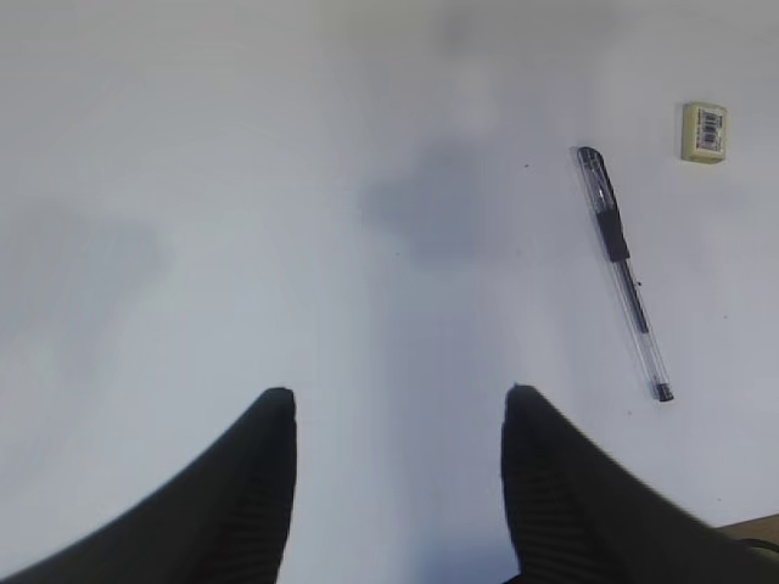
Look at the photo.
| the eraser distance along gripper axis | 261 mm |
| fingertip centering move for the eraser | 181 mm right and 24 mm up |
